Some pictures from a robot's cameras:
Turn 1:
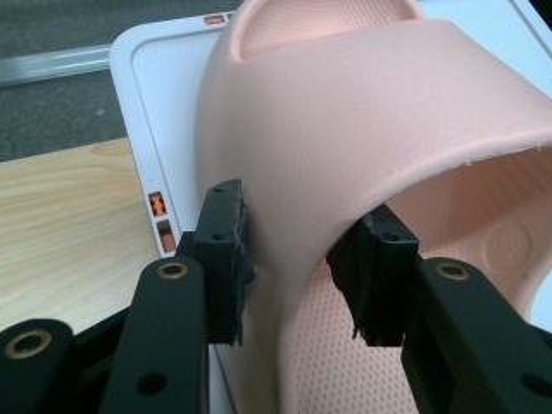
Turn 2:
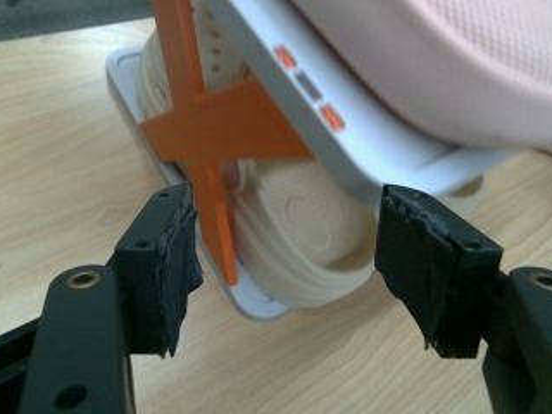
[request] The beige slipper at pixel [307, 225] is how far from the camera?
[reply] I'd estimate 0.249 metres.
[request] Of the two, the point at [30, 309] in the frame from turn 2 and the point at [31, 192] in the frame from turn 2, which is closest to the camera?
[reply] The point at [30, 309] in the frame from turn 2 is nearer.
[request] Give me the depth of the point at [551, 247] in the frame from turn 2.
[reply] Looks like 0.363 metres.
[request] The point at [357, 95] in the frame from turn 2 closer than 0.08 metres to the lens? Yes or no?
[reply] no
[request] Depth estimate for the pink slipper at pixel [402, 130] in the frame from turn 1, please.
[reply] About 0.088 metres from the camera.
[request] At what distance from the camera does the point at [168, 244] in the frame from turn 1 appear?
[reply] Around 0.141 metres.
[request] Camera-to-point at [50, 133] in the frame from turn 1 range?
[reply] I'd say 0.979 metres.
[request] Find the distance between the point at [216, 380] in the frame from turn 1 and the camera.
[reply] It's 0.117 metres away.
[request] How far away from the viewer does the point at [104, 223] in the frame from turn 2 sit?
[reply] 0.251 metres, roughly.
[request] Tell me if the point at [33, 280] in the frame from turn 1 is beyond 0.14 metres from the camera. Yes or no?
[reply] yes
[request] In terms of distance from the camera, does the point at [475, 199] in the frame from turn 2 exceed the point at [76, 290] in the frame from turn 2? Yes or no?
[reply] yes
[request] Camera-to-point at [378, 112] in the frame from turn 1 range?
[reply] Roughly 0.099 metres.
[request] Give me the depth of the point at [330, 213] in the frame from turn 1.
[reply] I'd say 0.087 metres.
